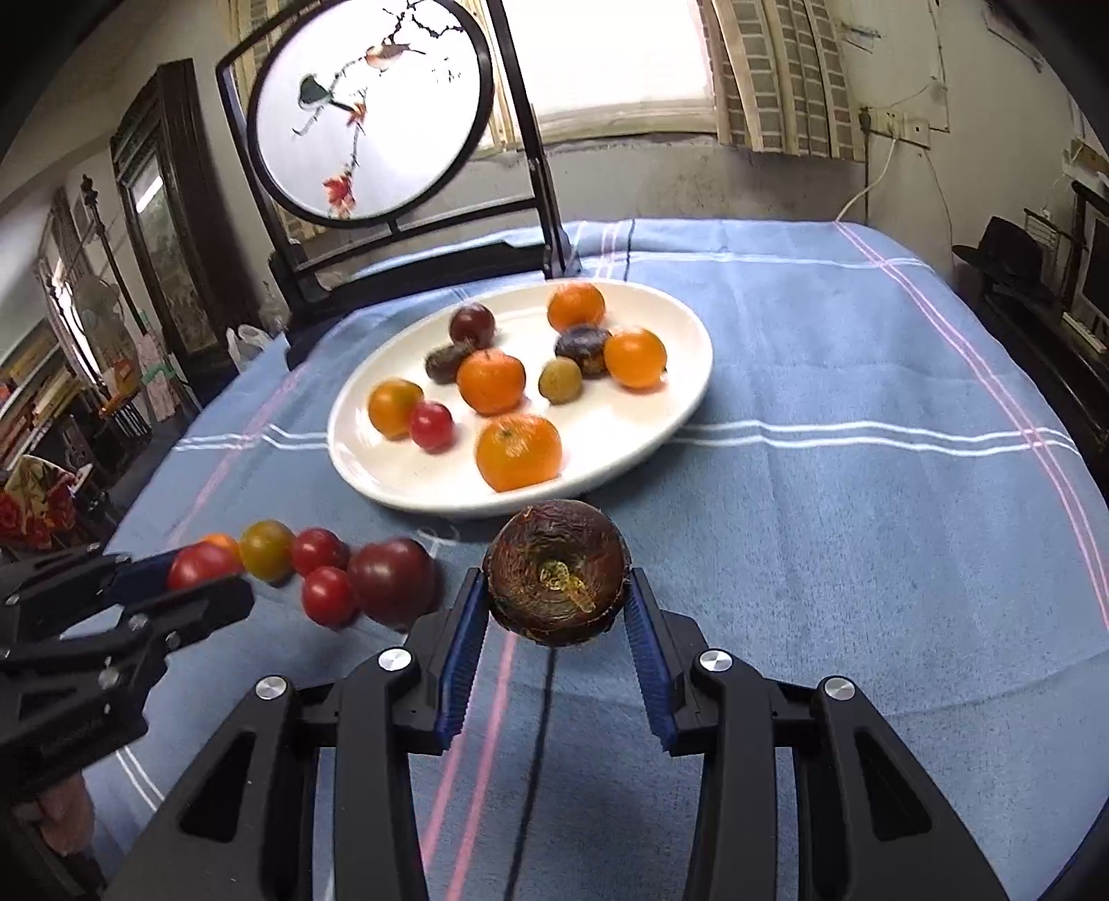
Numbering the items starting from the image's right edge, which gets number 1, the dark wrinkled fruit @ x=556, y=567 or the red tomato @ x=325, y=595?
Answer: the dark wrinkled fruit
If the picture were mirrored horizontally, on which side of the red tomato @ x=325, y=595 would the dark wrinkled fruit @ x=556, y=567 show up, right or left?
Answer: left
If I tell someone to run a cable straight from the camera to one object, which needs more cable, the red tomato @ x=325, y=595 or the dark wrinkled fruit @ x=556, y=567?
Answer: the red tomato
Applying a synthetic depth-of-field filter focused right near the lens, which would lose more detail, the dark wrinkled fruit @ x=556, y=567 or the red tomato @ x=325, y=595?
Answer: the red tomato
